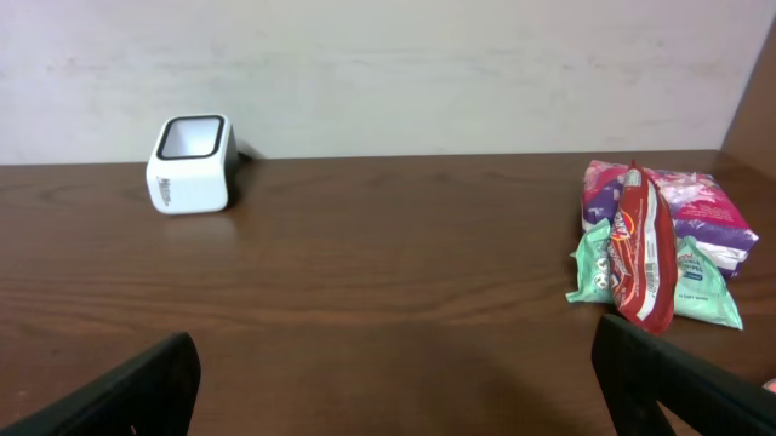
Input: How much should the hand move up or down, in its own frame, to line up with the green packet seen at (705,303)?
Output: Down: 4.6 inches
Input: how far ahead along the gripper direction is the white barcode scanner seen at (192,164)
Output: 14.0 inches
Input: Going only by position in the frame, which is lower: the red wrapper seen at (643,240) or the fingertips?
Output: The fingertips
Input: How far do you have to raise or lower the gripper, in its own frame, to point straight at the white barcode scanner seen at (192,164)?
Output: Down: 2.3 inches
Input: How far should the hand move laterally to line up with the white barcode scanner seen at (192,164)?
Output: Left: 8.7 inches
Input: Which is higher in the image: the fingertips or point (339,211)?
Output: Point (339,211)
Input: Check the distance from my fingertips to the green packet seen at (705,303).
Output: 12.9 inches
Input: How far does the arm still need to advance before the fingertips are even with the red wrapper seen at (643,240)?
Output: 7.9 inches
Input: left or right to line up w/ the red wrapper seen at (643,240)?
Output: Right
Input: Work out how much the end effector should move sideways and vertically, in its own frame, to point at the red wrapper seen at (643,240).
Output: Right: 7.9 inches / down: 2.9 inches
